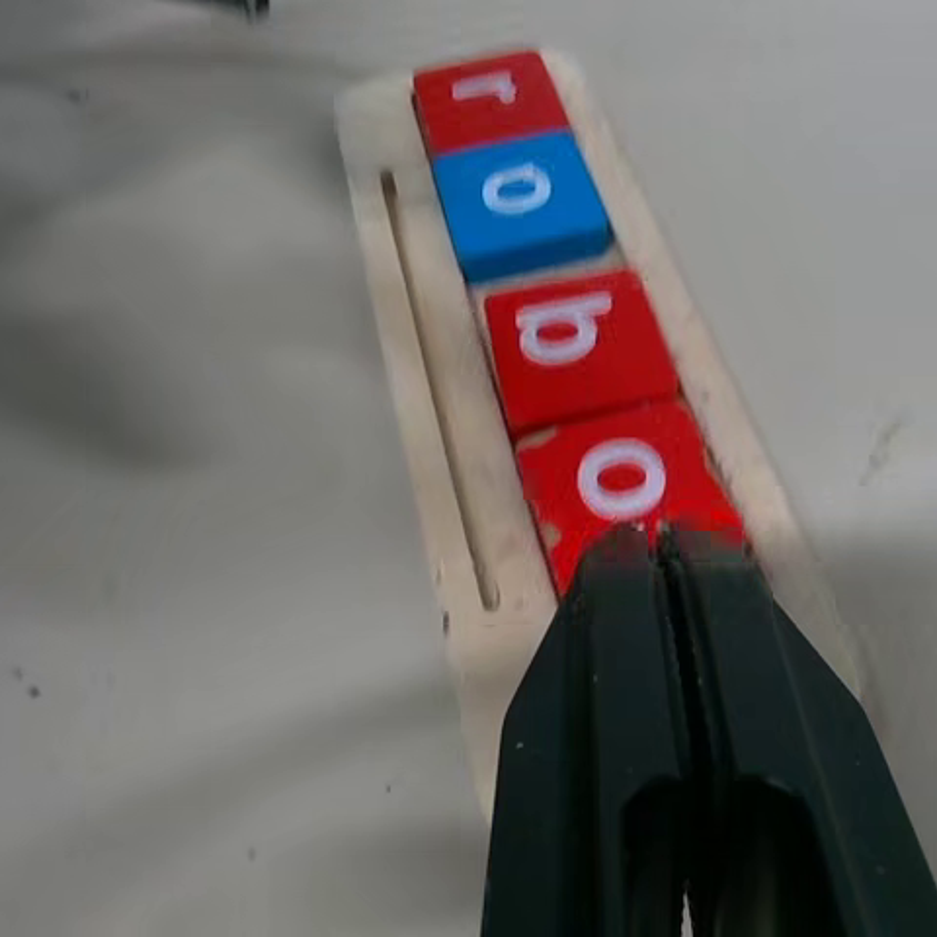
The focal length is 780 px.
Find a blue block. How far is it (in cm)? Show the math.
Location: (522, 205)
Edges: (448, 223), (594, 186)
Apparent size = √((594 − 448)² + (223 − 186)²) = 151 px
True size ≈ 3.1 cm
Depth = focal length × true size / apparent size = 780 × 3.1 / 151 = 16.0 cm
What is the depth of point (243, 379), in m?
0.150
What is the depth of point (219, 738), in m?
0.118
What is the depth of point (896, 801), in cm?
6.1
